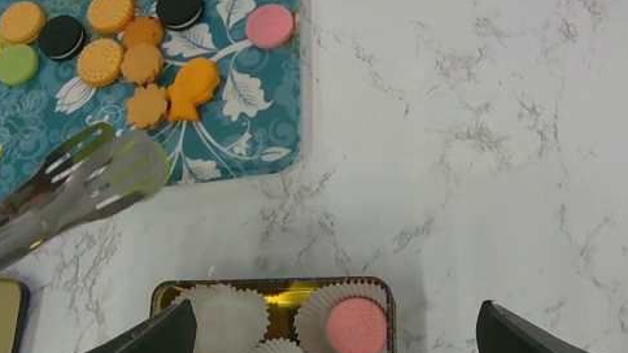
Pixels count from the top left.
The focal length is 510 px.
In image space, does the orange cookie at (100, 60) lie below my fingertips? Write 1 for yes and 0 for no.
0
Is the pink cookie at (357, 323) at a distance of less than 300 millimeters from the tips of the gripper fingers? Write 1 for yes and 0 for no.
1
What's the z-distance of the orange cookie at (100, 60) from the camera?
about 472 millimeters
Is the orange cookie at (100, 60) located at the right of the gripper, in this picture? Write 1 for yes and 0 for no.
0
